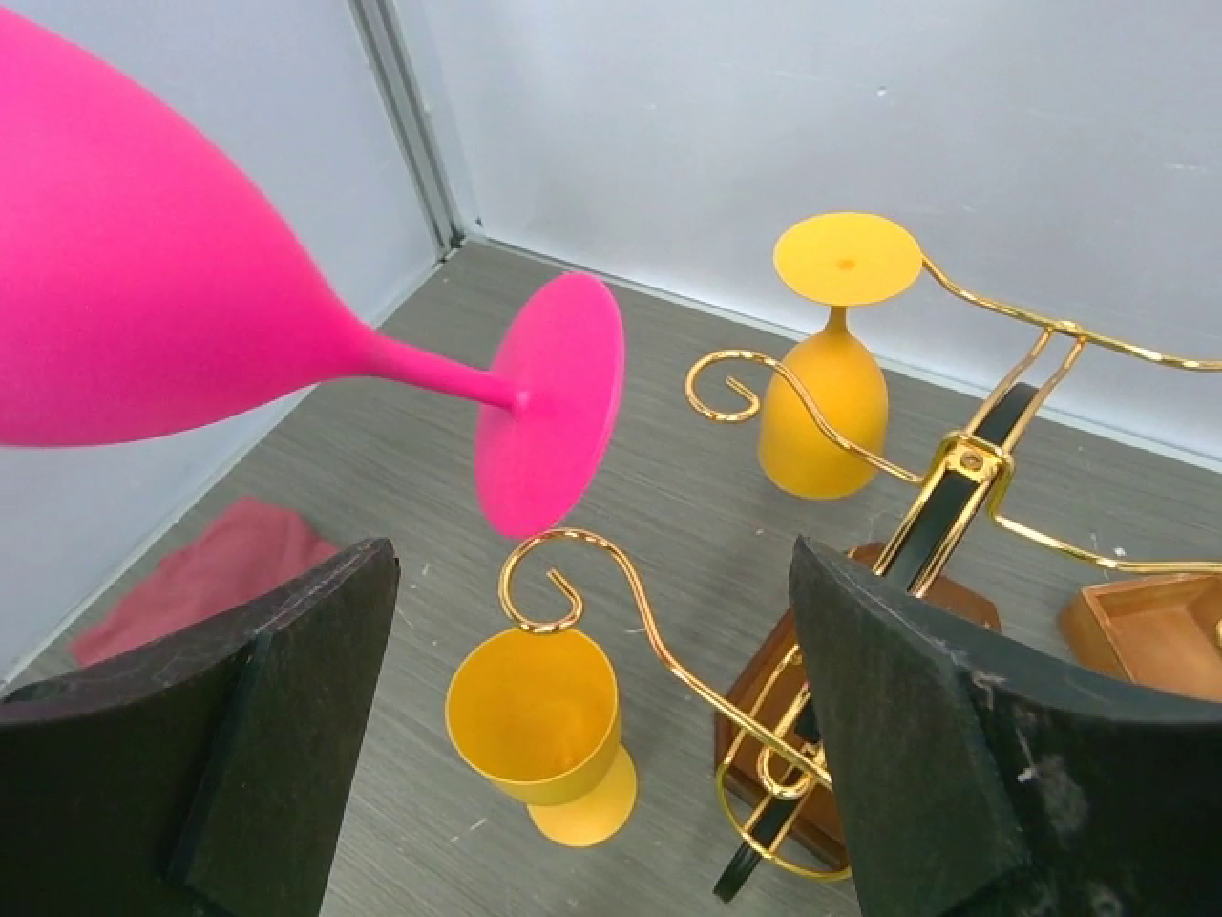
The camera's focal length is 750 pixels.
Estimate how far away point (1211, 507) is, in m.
0.559
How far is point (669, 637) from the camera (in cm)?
55.2
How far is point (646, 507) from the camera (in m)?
0.623
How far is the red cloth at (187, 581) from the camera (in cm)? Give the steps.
Real size ≈ 20.9 cm
Edges: (70, 647), (302, 518)
Size in the image = √((302 − 70)² + (647 − 518)²) = 265 px
Depth = focal length × real size / size in the image = 750 × 20.9 / 265 = 59.2 cm
